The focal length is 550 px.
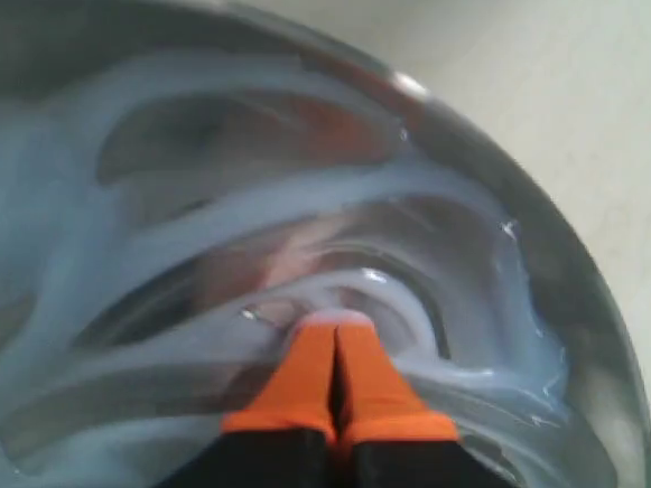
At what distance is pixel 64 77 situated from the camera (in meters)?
0.103

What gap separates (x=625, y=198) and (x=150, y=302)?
0.386 ft

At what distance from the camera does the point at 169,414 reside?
11.6 centimetres

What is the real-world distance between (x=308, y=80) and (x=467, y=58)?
0.036 metres

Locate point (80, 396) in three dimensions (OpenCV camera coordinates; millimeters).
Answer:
(-48, 30, 112)

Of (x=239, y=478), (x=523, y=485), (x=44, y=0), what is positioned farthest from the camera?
(x=523, y=485)

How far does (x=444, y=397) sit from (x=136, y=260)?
2.95 inches

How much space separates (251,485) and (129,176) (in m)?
0.068

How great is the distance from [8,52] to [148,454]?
0.082m

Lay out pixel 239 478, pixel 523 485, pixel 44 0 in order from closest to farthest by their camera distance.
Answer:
1. pixel 239 478
2. pixel 44 0
3. pixel 523 485

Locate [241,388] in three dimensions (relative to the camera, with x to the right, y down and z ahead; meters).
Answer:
(-0.018, 0.030, 0.118)

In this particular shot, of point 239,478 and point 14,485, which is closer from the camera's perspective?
point 239,478

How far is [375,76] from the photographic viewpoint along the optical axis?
0.377 feet

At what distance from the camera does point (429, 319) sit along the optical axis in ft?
0.414

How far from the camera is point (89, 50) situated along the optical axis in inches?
4.03

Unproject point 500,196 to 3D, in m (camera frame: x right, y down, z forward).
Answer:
(0.041, -0.011, 0.129)

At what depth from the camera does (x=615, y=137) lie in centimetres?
13.5

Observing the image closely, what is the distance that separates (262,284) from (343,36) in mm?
54

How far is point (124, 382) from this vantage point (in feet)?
0.371

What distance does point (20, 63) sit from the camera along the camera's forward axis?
0.100 meters

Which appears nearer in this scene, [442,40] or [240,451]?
[240,451]

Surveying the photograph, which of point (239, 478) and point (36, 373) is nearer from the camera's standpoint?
point (239, 478)

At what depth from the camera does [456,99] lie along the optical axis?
0.398ft
